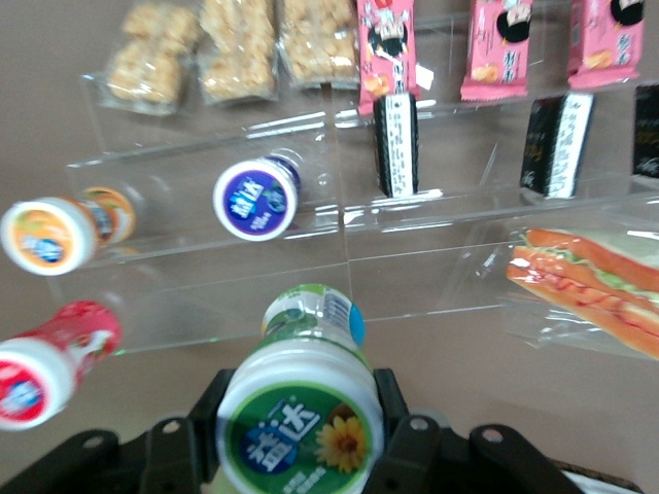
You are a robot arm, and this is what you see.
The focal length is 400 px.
[request] Let me know the depth of the spot at pixel <363, 28>. Measure in cm. A rough figure will do. Leave out the unit.
[reply] 34
[request] Can you tell if the spot at pixel <282, 361> is closer to the camera than the spot at pixel <589, 96>?
[reply] yes
[request] How far off is the spot at pixel <25, 355> from whoever took this picture, in cm? A rough figure will do. Leave out the unit.
[reply] 24
